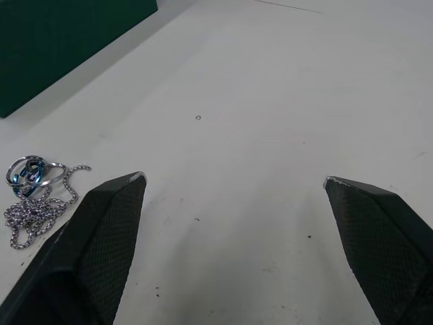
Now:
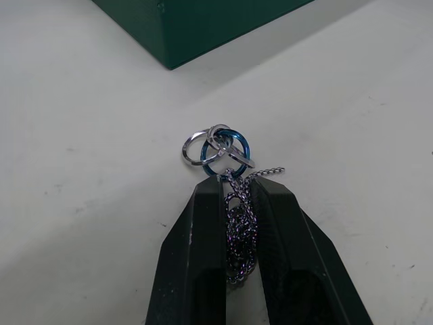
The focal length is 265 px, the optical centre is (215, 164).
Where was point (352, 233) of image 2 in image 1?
hidden
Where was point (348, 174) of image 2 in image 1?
[125, 161]
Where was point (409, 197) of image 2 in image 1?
[165, 163]
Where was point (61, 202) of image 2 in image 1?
out of view
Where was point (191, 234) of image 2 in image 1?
on the gripper
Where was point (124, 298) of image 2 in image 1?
out of view
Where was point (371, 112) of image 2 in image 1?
[152, 112]
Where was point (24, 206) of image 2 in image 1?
out of view
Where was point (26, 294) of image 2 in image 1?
out of view
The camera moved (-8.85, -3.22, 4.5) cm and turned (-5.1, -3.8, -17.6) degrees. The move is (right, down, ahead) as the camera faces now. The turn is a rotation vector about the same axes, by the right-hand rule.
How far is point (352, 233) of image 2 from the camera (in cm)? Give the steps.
In image 1: hidden, so can't triangulate
Depth by eye ≈ 9.1 cm
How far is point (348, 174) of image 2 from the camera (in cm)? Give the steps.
In image 1: (125, 161)
Lens distortion: small
Without the rotation = (125, 161) rotated by (5.1, 3.8, 17.6) degrees = (152, 114)
Shift in x = 152 - 348 = -196 px
Pixels from centre = 152 - 215 = -63 px
Depth = (focal length × move right - pixels from centre × move ahead) / shift = (265 × (-8.85) - (-63) × 4.5) / (-196) = (-2345.25 - (-283.5)) / (-196) = -2061.75 / (-196) = 10.5 cm
